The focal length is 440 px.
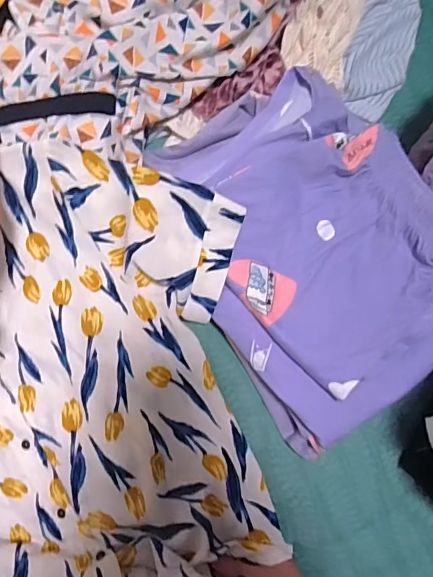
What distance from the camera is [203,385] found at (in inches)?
18.65

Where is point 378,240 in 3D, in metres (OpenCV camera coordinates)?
(0.154, -0.047, 0.472)

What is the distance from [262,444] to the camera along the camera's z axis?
482 millimetres

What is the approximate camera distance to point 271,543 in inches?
18.71

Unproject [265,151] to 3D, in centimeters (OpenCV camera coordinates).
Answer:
(4.4, -13.5, 45.3)

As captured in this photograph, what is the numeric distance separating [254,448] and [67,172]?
0.354 meters

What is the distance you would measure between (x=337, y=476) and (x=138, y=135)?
422 mm

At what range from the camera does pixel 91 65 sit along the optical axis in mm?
452

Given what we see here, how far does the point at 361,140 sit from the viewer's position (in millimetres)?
453

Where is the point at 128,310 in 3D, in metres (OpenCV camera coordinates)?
(-0.100, 0.025, 0.479)

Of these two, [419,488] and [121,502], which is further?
[419,488]

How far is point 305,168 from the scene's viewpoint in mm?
460

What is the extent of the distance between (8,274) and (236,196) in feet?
0.852

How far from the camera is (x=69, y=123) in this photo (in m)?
0.454

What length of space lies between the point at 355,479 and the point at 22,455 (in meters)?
0.348

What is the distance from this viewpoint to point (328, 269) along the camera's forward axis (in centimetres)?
47.0

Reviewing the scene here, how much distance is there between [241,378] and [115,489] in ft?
0.578

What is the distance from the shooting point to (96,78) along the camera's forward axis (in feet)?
1.506

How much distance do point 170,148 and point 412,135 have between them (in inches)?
11.62
